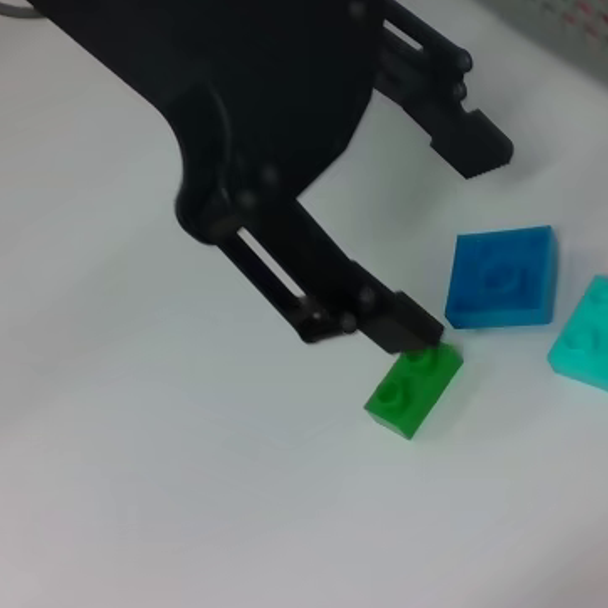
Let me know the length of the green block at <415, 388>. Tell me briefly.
About 32 mm.
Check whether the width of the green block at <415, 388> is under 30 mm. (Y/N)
Y.
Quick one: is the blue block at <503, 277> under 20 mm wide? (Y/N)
N.
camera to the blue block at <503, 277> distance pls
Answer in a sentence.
The blue block at <503, 277> sits about 322 mm away.
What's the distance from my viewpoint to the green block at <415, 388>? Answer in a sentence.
Its depth is about 316 mm.
